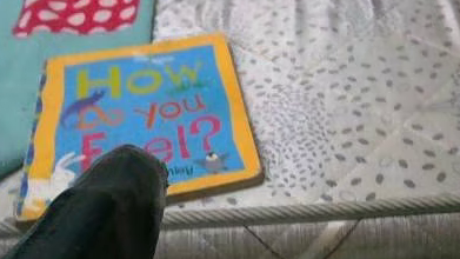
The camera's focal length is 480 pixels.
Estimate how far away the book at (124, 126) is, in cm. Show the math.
Actual size ≈ 17.2 cm
Edges: (31, 141), (245, 107)
Size in pixels = √((245 - 31)² + (141 - 107)²) = 217 px
Distance from the camera = focal length · actual size / size in pixels = 480 · 17.2 / 217 = 38.0 cm
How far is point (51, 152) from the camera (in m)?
0.367
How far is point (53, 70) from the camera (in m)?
0.438
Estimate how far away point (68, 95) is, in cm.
41.4
